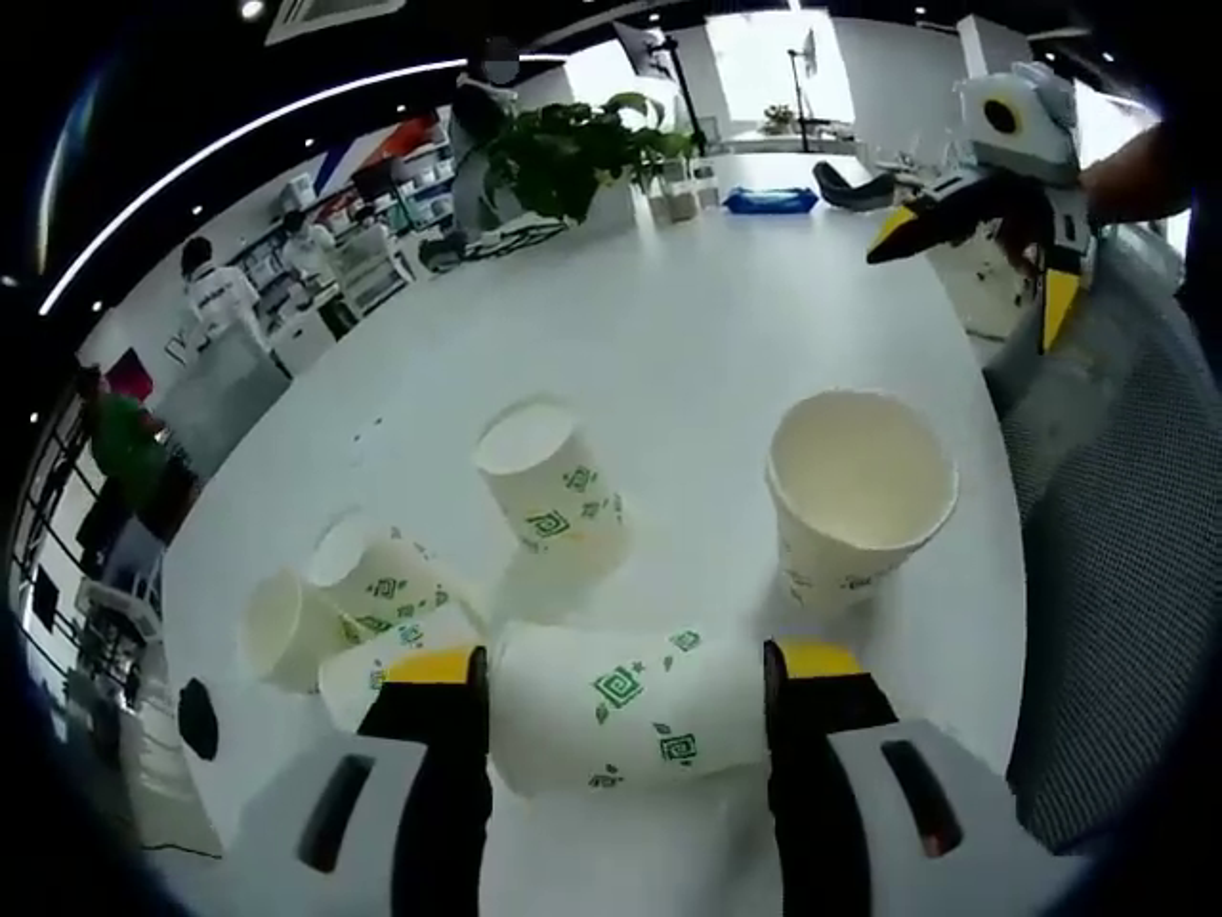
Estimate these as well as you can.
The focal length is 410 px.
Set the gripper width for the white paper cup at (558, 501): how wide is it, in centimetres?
approximately 5.3 cm
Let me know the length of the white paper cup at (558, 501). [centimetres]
approximately 8.6 cm
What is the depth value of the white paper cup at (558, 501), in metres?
approximately 0.184 m
